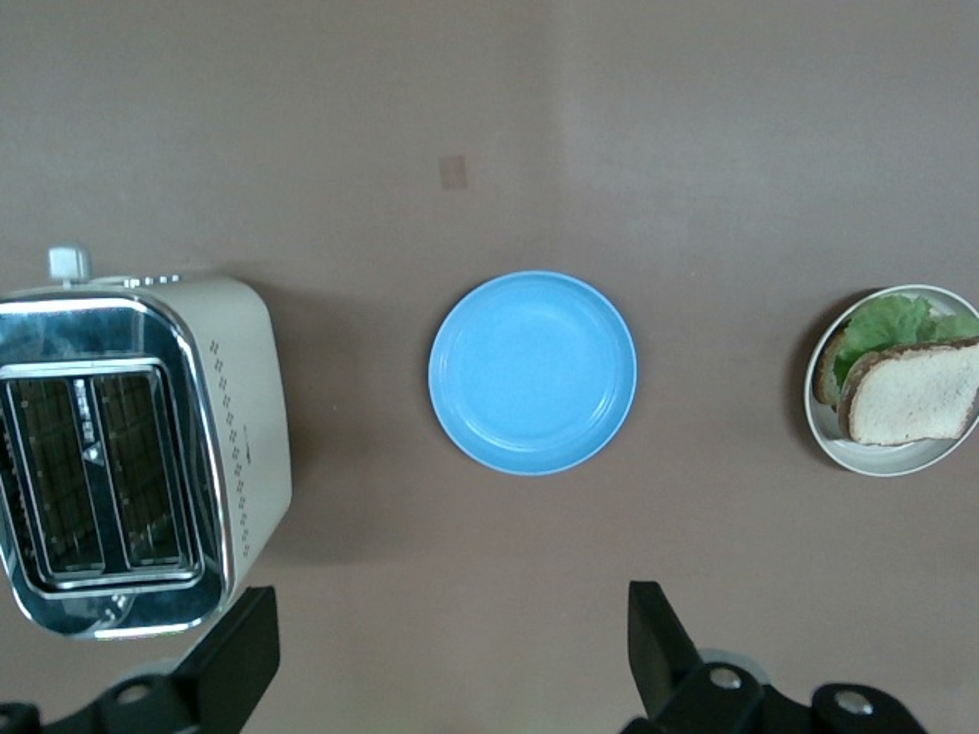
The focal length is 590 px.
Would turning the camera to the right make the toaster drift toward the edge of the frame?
yes

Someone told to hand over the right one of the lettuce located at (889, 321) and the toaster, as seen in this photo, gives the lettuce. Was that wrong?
no

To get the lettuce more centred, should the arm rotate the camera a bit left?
no

